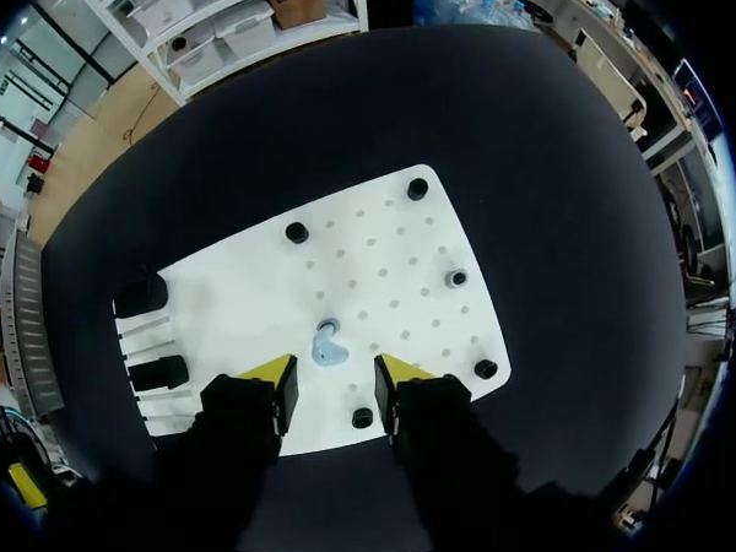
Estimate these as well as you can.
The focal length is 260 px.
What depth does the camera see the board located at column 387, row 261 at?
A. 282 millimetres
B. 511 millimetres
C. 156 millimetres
C.
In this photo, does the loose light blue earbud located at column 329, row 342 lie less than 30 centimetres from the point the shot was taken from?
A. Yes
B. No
A.
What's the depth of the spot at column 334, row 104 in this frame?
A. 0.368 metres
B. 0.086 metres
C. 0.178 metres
C.
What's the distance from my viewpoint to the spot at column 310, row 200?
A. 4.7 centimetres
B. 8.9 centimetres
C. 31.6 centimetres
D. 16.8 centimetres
D.
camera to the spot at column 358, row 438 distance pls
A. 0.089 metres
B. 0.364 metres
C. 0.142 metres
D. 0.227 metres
C.
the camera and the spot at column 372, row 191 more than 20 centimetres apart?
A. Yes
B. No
B.
